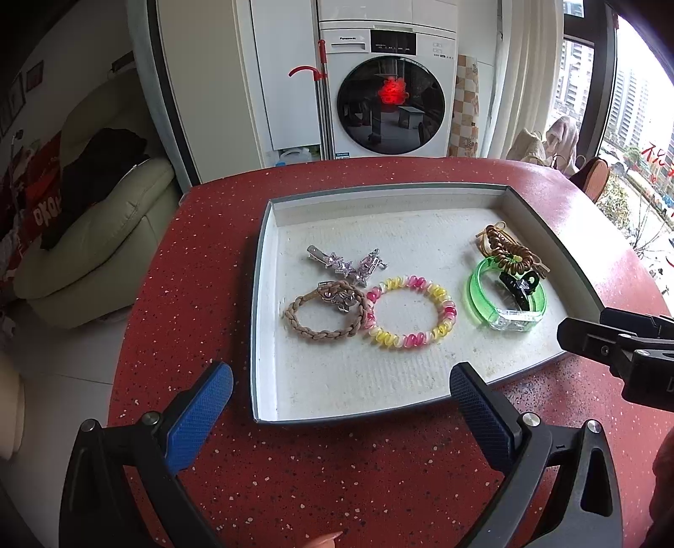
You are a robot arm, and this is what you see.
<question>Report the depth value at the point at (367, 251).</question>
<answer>Approximately 23.8 cm.</answer>
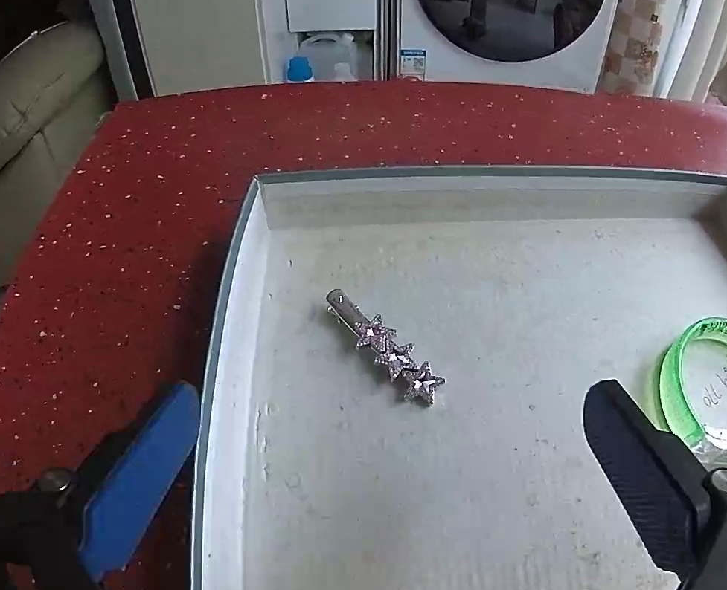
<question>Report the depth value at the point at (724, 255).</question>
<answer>Approximately 21.5 cm.</answer>
